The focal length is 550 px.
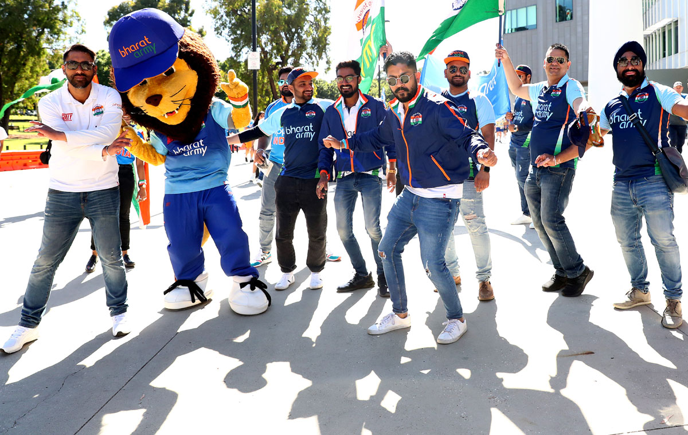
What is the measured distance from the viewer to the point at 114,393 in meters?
3.19

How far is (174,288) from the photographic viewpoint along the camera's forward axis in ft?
15.1

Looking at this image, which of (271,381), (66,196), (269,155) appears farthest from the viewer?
(269,155)

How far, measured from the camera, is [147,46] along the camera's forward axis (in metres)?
4.01

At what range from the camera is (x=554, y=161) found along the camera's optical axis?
4.21 metres

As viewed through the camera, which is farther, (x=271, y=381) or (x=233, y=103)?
(x=233, y=103)

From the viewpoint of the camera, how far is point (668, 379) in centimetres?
308

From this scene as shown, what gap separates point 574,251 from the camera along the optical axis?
4.57m

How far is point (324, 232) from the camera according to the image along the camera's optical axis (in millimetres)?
5137

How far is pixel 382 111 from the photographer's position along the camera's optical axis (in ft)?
15.5

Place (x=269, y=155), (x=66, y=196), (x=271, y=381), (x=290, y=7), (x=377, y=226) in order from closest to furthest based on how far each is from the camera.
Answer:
(x=271, y=381), (x=66, y=196), (x=377, y=226), (x=269, y=155), (x=290, y=7)

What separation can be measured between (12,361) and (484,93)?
590 cm

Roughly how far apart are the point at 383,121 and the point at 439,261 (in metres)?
1.28

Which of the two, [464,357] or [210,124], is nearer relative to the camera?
[464,357]

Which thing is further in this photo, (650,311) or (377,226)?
(377,226)

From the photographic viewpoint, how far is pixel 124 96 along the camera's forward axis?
4.36 meters

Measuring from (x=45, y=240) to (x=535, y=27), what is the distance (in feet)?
150

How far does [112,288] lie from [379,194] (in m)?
2.31

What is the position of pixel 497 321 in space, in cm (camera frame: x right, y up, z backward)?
(116, -78, -412)

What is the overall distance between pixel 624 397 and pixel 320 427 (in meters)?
1.62

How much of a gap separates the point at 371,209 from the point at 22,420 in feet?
9.76

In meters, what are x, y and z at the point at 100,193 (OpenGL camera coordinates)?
(-1.79, 0.18, -4.03)

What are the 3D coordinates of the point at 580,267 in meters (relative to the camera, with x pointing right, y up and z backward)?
(1.98, -0.42, -4.59)
